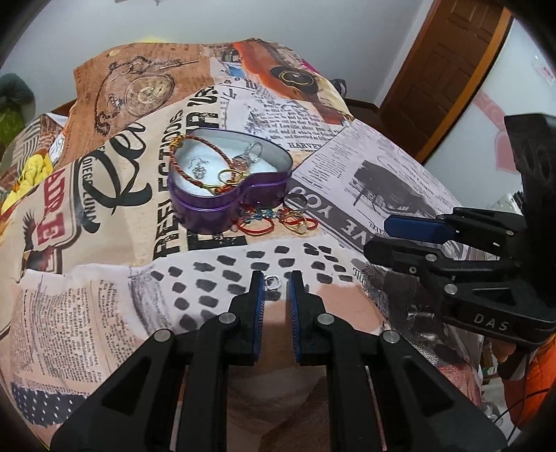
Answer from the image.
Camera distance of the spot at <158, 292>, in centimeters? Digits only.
11.1
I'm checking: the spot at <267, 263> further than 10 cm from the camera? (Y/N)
Y
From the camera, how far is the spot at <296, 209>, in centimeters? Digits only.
18.0
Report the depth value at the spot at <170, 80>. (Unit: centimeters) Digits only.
36.7
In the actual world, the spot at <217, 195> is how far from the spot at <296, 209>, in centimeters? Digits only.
7.1
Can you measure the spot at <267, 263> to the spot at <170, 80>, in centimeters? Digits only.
49.1
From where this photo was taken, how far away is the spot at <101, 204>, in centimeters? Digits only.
16.0
